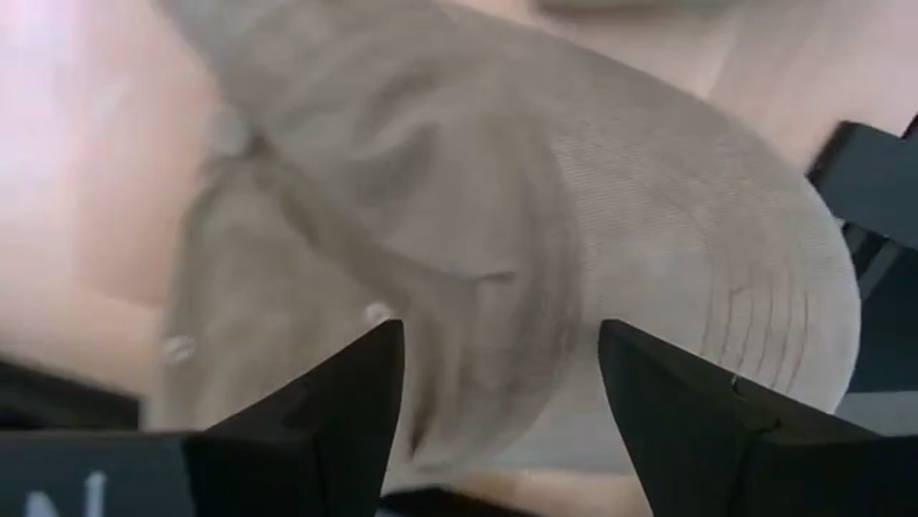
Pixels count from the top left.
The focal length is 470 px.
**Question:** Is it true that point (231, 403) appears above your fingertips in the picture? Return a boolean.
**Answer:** False

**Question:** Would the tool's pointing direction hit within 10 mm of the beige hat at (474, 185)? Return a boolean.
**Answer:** False

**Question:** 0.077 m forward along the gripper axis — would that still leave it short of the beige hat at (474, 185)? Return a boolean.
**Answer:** False

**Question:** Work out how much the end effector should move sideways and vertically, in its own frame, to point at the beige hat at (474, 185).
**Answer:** 7 mm to the left, then 31 mm up

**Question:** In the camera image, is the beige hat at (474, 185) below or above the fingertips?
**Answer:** Above

